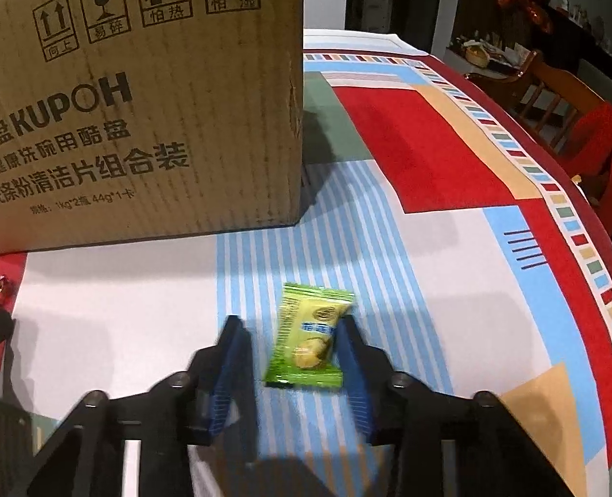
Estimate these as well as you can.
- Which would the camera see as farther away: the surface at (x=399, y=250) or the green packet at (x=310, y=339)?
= surface at (x=399, y=250)
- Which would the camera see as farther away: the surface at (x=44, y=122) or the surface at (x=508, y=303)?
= surface at (x=508, y=303)
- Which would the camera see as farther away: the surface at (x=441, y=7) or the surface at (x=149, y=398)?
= surface at (x=441, y=7)
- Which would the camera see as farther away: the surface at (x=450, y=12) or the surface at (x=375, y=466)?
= surface at (x=450, y=12)
